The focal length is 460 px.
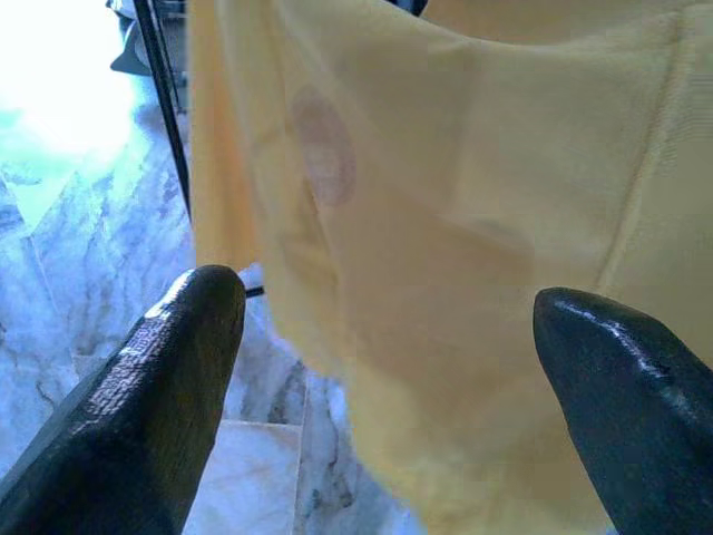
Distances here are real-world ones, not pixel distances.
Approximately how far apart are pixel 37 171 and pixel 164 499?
129.2 centimetres

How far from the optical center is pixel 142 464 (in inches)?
2.30

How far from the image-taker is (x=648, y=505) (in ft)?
0.210

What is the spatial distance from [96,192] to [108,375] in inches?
46.23

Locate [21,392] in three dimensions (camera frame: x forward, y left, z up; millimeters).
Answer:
(769, 584, -211)

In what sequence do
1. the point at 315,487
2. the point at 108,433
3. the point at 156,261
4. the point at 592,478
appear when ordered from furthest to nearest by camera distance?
the point at 156,261 > the point at 315,487 > the point at 592,478 > the point at 108,433

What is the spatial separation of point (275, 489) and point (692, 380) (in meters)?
0.758

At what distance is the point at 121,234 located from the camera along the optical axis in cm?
98.9

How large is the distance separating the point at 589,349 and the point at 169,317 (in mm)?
72

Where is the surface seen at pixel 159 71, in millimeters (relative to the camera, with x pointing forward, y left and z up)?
(666, 302, 293)

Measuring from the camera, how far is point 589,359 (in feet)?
0.262

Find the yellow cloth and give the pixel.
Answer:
(469, 222)

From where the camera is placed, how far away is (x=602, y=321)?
0.078 metres

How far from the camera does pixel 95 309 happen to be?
0.874 m

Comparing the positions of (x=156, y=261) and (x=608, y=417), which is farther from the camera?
(x=156, y=261)

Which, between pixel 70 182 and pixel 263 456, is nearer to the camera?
pixel 263 456

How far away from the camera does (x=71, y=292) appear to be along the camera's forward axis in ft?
2.919

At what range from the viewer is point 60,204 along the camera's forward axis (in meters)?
1.021
